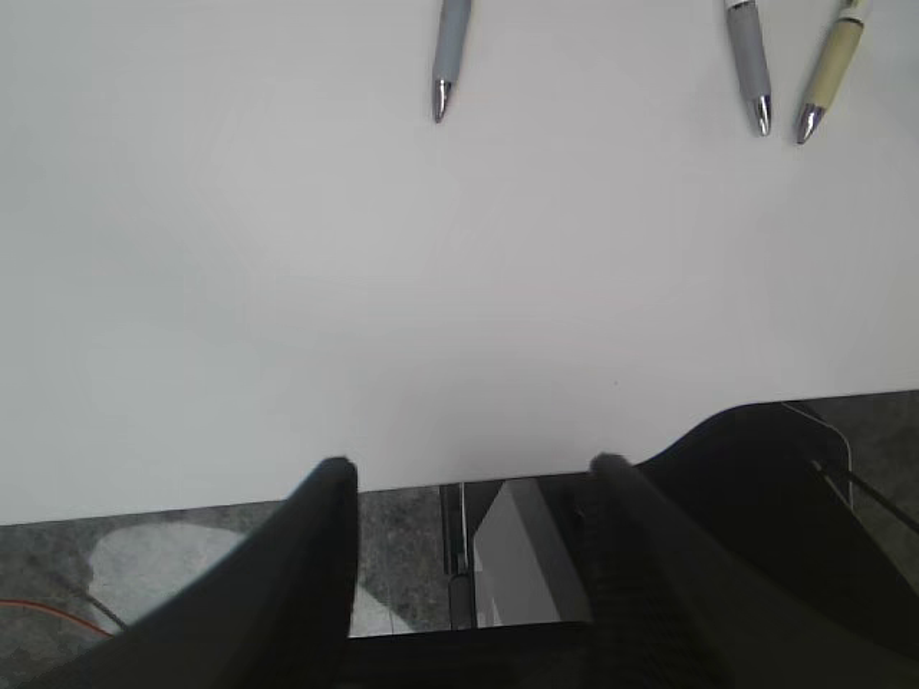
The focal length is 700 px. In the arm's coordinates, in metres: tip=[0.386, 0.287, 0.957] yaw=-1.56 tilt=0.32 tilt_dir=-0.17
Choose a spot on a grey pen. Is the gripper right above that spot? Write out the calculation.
Grey pen: pixel (744, 29)
Where the gripper would land: (441, 367)
Offset right in the picture ~ 0.128 m
Offset up in the picture ~ 0.147 m
Picture right, in the arm's axes = (cos(yaw), sin(yaw)) = (cos(-1.56), sin(-1.56)) = (0.011, -1.000)
Picture up, in the arm's axes = (-sin(yaw), cos(yaw)) = (1.000, 0.011)
Move = offset right * picture right + offset up * picture up = 0.128 * (0.011, -1.000) + 0.147 * (1.000, 0.011) = (0.148, -0.126) m
Goal = tip + move = (0.386, 0.287) + (0.148, -0.126) = (0.534, 0.161) m
Distance to move = sqrt(0.148**2 + (-0.126)**2) = 0.194 m
Lined up (within 0.02 m)? 0.194 >= 0.02, so no
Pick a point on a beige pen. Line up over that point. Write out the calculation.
Beige pen: pixel (840, 46)
Where the gripper would land: (441, 367)
Offset right in the picture ~ 0.170 m
Offset up in the picture ~ 0.141 m
Picture right, in the arm's axes = (cos(yaw), sin(yaw)) = (cos(-1.56), sin(-1.56)) = (0.011, -1.000)
Picture up, in the arm's axes = (-sin(yaw), cos(yaw)) = (1.000, 0.011)
Move = offset right * picture right + offset up * picture up = 0.170 * (0.011, -1.000) + 0.141 * (1.000, 0.011) = (0.143, -0.168) m
Goal = tip + move = (0.386, 0.287) + (0.143, -0.168) = (0.529, 0.119) m
Distance to move = sqrt(0.143**2 + (-0.168)**2) = 0.221 m
Already lined up (within 0.02 m)? 0.221 >= 0.02, so no
